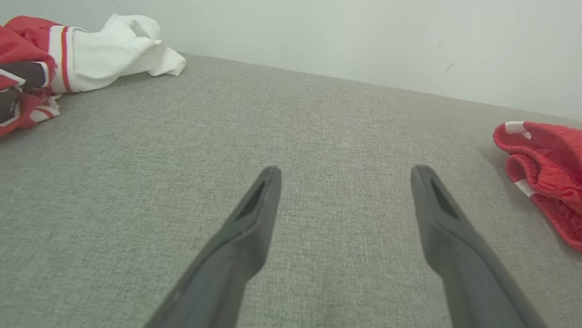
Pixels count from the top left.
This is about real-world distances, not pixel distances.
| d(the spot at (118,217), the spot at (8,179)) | 3.2 in |
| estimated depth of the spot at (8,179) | 8.8 in |
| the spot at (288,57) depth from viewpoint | 23.1 in |
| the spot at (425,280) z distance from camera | 7.1 in |
